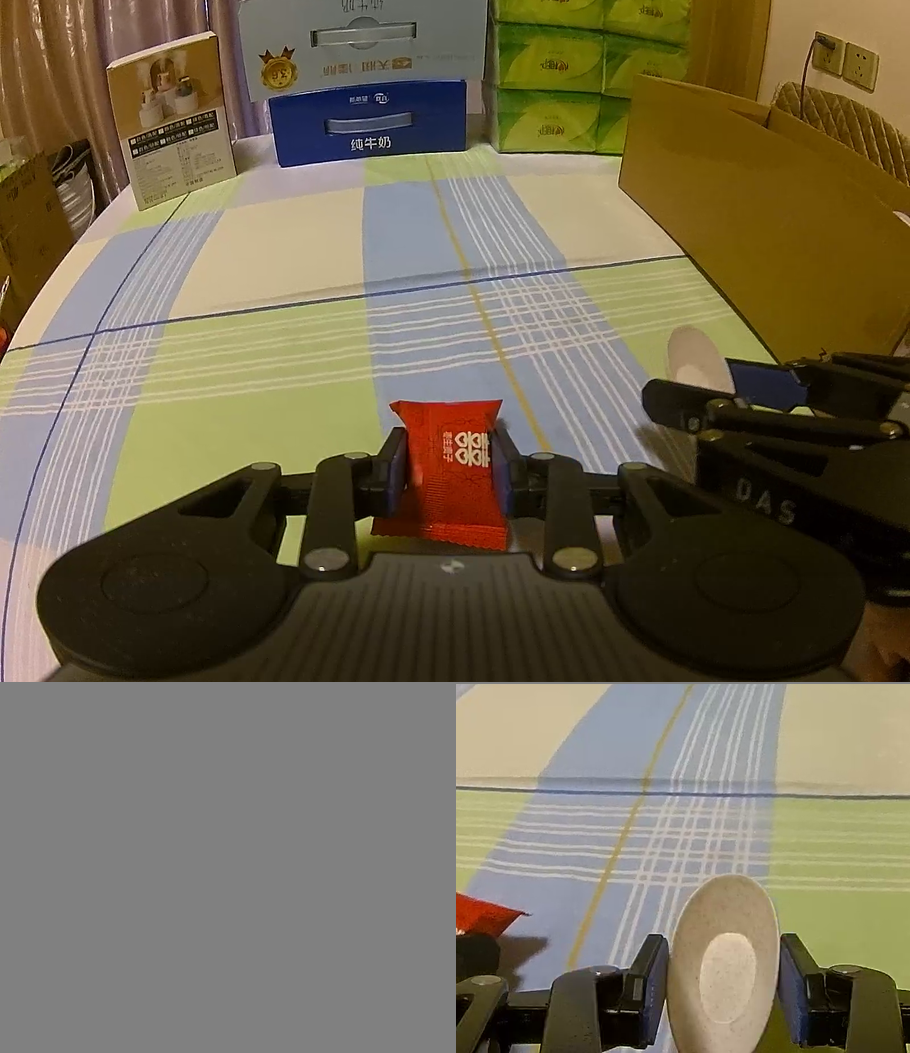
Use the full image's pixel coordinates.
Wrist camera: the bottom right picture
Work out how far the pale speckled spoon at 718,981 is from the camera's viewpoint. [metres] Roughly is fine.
Roughly 0.14 m.
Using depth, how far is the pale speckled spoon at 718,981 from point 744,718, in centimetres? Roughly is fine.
26 cm
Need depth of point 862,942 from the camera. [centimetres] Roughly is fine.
Close to 21 cm.
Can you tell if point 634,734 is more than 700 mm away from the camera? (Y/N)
N
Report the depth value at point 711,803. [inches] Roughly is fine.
Around 11 in.
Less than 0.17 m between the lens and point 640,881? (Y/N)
N
